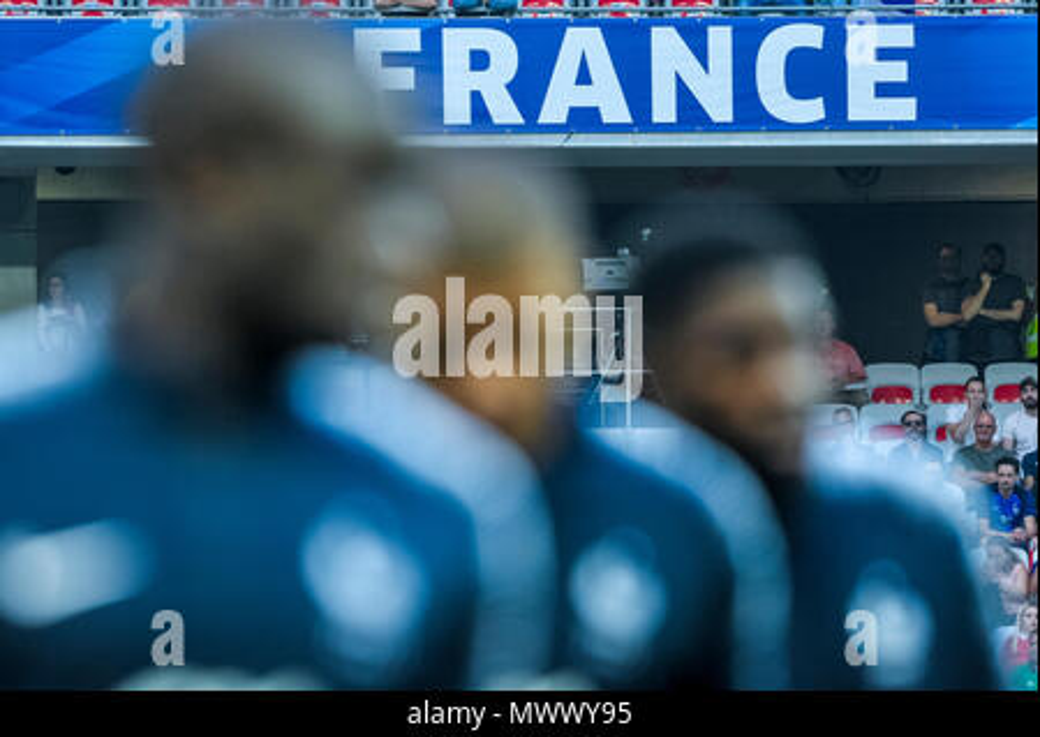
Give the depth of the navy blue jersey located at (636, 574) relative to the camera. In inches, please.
approx. 80.6 in
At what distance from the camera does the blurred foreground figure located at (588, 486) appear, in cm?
approx. 197.5 cm
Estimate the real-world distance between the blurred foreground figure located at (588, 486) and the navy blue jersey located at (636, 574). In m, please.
approx. 0.121 m
